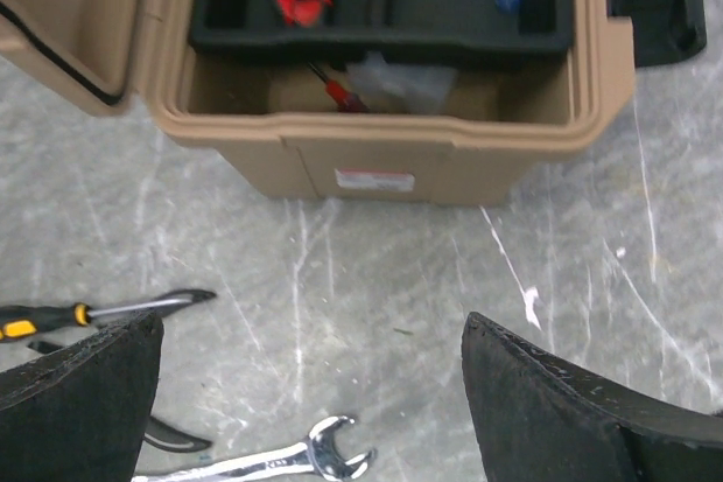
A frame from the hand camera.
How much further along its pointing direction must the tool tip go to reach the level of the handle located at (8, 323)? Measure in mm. about 132 millimeters
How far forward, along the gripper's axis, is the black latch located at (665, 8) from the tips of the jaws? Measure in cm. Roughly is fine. about 22 centimeters
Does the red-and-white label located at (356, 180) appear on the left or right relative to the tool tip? right
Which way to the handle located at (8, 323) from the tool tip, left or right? left
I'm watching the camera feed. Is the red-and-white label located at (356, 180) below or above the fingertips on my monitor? above
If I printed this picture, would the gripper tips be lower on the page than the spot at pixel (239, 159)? yes
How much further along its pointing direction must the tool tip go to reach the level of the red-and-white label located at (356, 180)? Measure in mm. about 194 millimeters
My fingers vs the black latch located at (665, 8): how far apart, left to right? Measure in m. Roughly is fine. right by 0.20 meters
